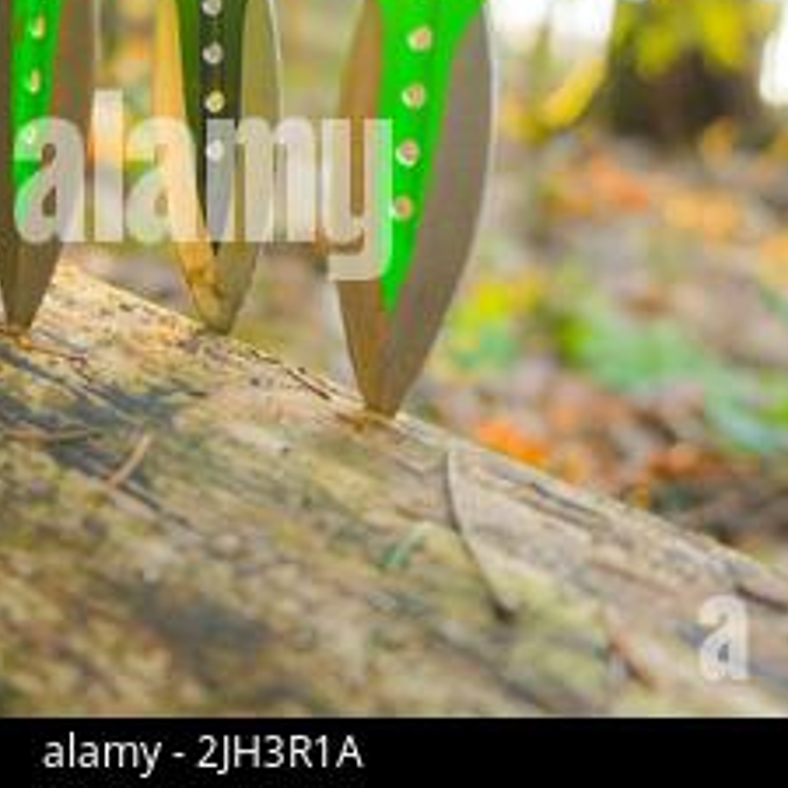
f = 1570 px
Prompt: gripper aperture needed for the metal blade at pixel 439,218? Tell me briefly.
Response: Looks like 3.2 cm.

Prompt: How long is the metal blade at pixel 439,218, as best you can tell? Tell me briefly.
Response: Around 9.9 cm long.

Prompt: i need the depth for the dry wood chip at pixel 467,534
Answer in a sentence.
Response: It's 34.2 cm away.

